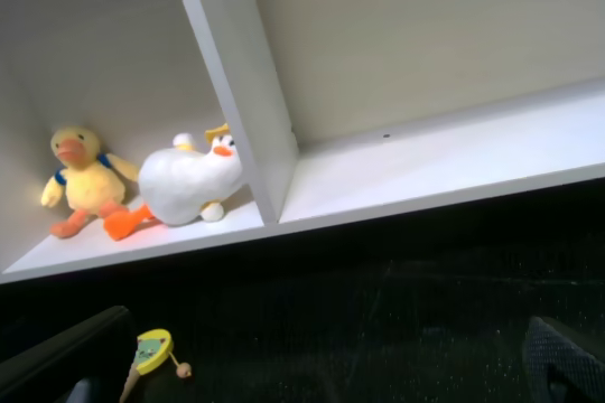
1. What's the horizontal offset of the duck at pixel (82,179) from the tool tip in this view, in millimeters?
Roughly 275 mm left.
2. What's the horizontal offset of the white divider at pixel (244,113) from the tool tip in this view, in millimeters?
Roughly 56 mm left.
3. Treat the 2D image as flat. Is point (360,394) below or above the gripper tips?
In the 2D image, point (360,394) is below the gripper tips.
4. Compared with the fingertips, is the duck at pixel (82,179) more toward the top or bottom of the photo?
The duck at pixel (82,179) is nearer the top of the photo than the fingertips.
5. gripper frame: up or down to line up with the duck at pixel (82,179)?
The gripper should go down.
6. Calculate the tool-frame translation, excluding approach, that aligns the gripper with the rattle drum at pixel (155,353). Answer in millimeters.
You'd move 144 mm left and 202 mm down.
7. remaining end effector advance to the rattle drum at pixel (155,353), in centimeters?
15 cm along the approach axis.
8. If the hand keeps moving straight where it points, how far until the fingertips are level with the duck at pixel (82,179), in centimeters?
32 cm forward.
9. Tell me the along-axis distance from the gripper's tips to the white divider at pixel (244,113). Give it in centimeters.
22 cm more.
